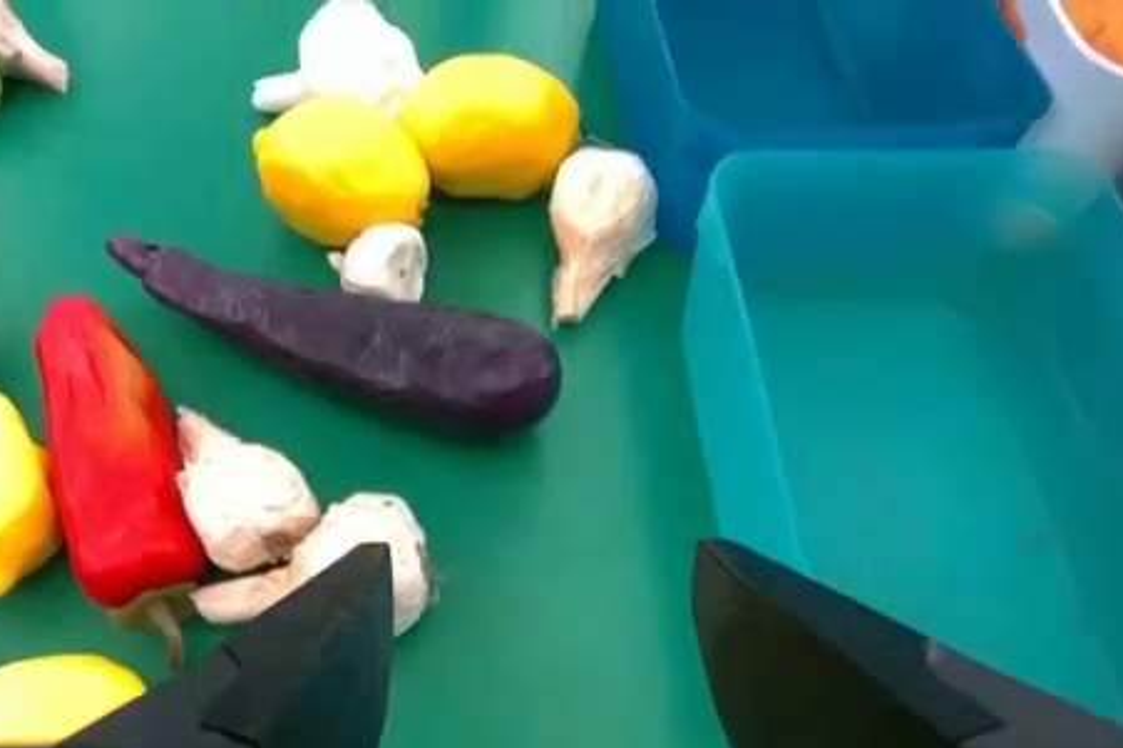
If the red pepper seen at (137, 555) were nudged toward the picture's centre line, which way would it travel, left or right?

Right.

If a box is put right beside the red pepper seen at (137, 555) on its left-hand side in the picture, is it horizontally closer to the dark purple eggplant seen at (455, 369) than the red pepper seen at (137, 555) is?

No.

